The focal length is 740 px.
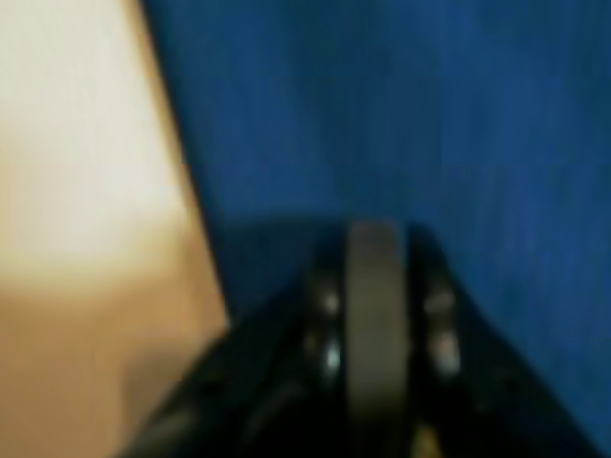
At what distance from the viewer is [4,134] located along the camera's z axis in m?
0.145

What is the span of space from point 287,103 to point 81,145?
0.132ft

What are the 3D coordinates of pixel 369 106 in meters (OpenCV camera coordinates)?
(0.011, -0.020, 0.125)

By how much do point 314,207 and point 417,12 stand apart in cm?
3.6

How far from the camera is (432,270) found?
10.3 cm

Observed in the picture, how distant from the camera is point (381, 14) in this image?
12.3 cm

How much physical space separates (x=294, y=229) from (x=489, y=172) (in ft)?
0.113

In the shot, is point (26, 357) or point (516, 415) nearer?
point (516, 415)

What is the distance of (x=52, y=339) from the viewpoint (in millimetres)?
147

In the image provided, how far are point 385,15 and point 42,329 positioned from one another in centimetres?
8.8

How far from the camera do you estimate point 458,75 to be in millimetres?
121

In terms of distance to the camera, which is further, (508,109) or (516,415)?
(508,109)

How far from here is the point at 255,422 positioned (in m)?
0.081

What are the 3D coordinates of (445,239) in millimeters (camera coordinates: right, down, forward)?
(24, 2, 124)

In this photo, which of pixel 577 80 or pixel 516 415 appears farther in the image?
pixel 577 80

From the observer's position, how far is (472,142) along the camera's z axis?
0.122m

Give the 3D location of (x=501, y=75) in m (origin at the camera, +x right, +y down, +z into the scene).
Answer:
(0.032, -0.025, 0.120)

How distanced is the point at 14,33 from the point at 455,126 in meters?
0.081

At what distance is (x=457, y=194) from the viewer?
0.123 metres

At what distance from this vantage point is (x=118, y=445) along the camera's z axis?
0.145 m
